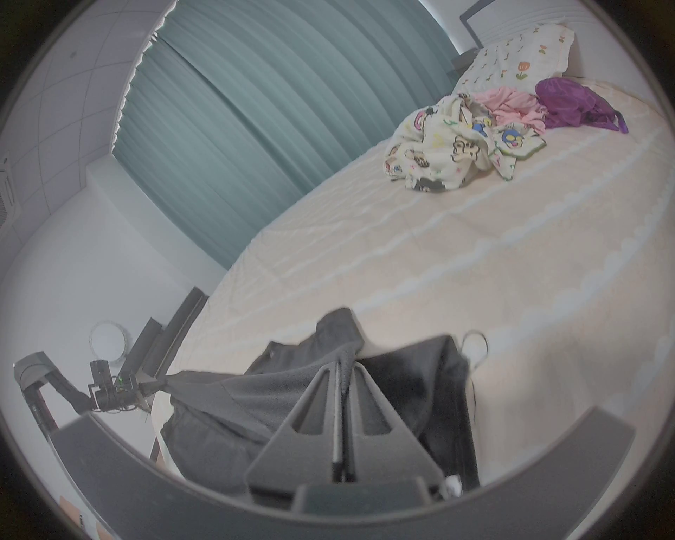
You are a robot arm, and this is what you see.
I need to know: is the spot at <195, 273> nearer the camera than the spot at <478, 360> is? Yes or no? no
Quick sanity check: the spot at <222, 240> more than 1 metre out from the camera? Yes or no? yes
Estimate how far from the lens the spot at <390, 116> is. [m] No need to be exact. 1.0 metres
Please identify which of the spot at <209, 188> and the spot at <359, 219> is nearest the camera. the spot at <359, 219>
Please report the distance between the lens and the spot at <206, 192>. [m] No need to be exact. 1.6 metres
